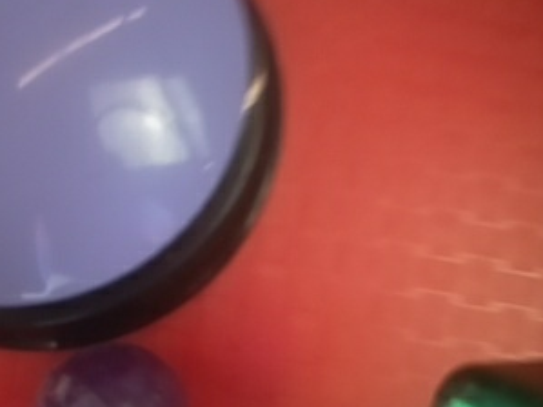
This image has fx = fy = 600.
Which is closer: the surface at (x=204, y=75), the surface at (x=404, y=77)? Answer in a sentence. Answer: The surface at (x=204, y=75) is closer.
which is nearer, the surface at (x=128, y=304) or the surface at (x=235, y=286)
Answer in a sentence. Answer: The nearer one is the surface at (x=128, y=304).
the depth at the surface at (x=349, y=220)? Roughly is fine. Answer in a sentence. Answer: The depth is 12 centimetres.
